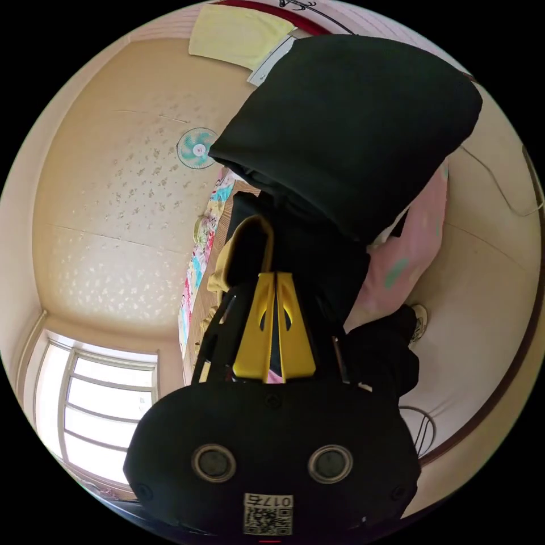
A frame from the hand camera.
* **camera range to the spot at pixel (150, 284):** 1.54 meters
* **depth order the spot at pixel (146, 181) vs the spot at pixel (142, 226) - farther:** The spot at pixel (142, 226)
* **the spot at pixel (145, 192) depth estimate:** 1.12 meters
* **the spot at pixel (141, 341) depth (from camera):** 1.68 meters
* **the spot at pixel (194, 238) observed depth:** 1.40 meters
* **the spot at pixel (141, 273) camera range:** 1.43 meters
